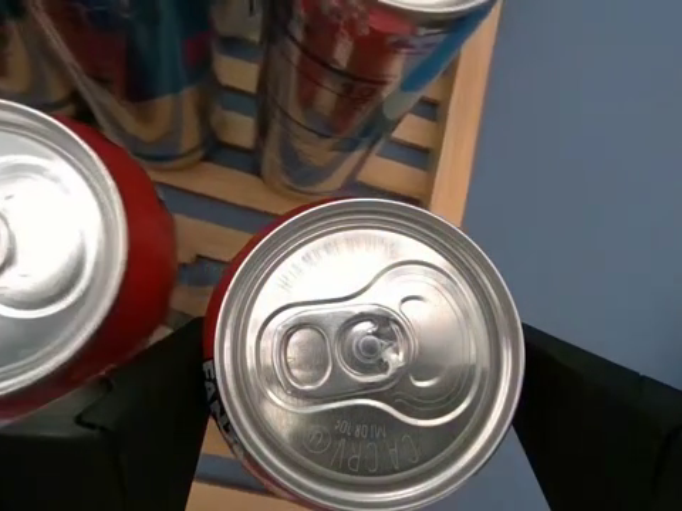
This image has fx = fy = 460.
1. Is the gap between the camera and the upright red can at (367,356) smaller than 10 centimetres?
Yes.
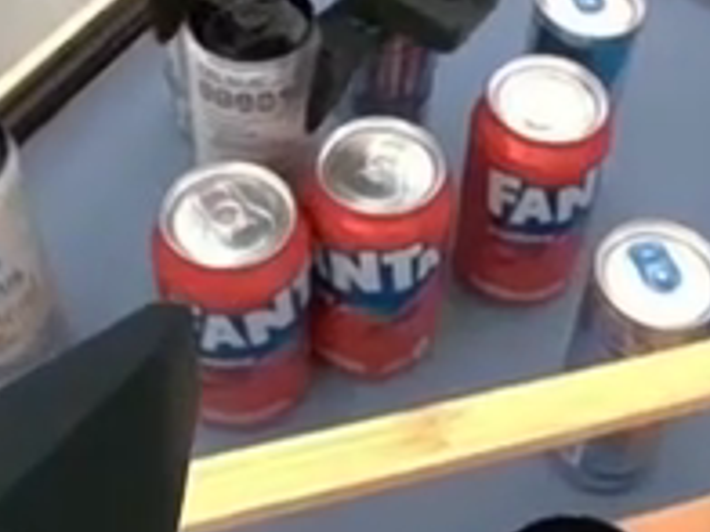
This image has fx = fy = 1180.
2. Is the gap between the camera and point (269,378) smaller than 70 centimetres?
Yes.
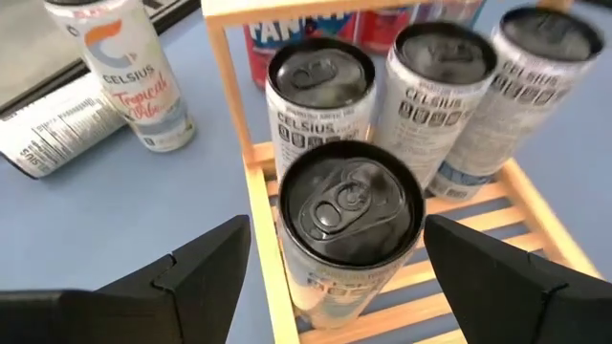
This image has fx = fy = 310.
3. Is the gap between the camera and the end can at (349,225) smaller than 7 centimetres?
No.
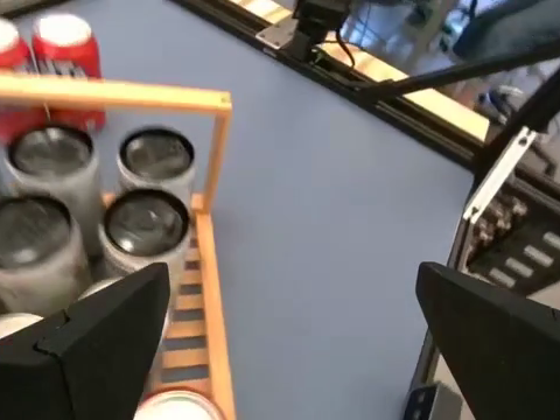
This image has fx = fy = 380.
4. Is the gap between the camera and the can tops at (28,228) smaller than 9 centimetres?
No.
